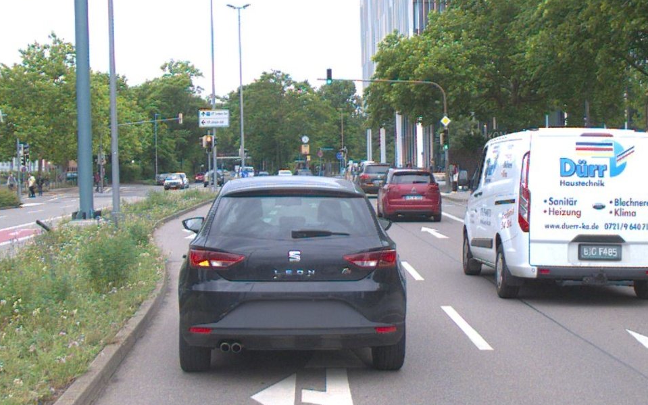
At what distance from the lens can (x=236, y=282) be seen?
24.0 ft

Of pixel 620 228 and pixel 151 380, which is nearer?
pixel 151 380

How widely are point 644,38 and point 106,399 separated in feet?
121

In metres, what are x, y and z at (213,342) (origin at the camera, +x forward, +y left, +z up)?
(7.44, 0.75, -0.90)

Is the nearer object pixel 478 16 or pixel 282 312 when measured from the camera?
pixel 282 312

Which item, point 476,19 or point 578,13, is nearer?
point 578,13

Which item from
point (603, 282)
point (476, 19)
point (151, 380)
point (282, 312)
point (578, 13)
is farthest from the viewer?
point (476, 19)

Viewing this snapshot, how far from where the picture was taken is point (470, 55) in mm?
61882

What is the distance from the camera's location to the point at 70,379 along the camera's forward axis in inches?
293

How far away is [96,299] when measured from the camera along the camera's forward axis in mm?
11504

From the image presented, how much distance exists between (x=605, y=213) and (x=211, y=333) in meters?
6.07

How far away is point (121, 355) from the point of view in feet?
28.4

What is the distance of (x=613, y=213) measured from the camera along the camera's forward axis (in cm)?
1198

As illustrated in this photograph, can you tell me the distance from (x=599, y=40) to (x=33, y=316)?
3735 centimetres

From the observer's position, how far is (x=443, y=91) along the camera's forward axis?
208 ft

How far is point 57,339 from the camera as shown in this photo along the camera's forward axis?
8759mm

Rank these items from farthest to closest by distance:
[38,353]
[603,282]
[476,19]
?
1. [476,19]
2. [603,282]
3. [38,353]

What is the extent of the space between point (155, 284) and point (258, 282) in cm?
591

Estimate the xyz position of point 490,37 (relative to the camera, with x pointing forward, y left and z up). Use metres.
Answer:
(62.92, -9.65, 9.11)

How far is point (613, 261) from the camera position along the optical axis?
11971 millimetres

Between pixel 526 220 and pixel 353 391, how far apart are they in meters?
5.11

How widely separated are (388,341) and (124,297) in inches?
195

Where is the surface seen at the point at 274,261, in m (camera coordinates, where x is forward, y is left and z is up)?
(7.30, 0.33, -0.37)
